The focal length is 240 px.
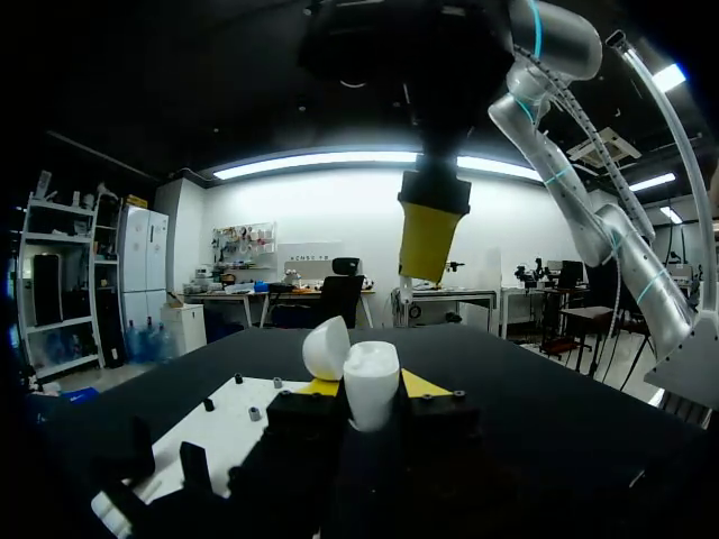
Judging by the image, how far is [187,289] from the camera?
256.7 cm

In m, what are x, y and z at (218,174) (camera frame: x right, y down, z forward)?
(-2.278, -1.565, 2.603)

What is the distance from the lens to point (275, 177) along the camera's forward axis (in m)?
3.135

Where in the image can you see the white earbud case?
(371, 368)

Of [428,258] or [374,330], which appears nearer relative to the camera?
[428,258]

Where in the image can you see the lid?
[327,347]

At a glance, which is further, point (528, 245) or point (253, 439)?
point (528, 245)

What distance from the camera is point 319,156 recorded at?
8.604ft

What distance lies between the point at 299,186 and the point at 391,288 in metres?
1.972

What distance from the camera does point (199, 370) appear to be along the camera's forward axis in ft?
0.972

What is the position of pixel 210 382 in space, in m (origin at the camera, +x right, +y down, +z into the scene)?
(-0.244, 0.147, 0.264)

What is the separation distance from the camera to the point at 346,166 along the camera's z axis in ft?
10.241

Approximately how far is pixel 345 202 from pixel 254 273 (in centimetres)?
163.0

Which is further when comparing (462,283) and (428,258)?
(462,283)

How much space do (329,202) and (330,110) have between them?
1.351m

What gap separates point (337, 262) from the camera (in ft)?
6.745

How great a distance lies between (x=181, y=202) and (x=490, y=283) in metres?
4.556

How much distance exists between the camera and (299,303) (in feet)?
8.715

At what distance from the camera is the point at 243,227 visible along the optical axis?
3072 millimetres
